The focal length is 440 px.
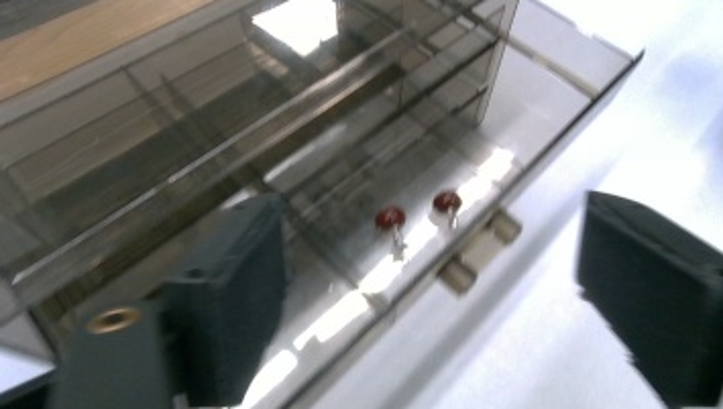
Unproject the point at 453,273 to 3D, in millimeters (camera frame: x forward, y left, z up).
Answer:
(137, -29, -22)

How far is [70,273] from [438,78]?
0.160 meters

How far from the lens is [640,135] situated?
0.280m

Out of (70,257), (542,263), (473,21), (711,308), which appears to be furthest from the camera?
(542,263)

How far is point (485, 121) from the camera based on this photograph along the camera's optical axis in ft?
0.940

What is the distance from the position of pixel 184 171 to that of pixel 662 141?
289 mm

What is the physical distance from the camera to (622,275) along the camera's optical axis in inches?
3.22

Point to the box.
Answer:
[208,125]

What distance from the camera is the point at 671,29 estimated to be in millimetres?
336

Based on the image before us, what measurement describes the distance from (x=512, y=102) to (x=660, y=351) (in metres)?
0.247

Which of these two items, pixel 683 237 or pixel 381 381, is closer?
pixel 683 237

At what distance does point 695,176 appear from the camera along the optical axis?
0.262 metres

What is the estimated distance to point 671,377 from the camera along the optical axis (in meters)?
0.072

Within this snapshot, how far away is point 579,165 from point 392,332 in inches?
6.18

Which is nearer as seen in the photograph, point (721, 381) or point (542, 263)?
point (721, 381)

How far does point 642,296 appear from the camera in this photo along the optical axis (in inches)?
3.02

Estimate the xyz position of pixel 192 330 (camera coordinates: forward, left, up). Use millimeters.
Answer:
(70, 26, -20)

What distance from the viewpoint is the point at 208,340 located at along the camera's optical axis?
70 millimetres
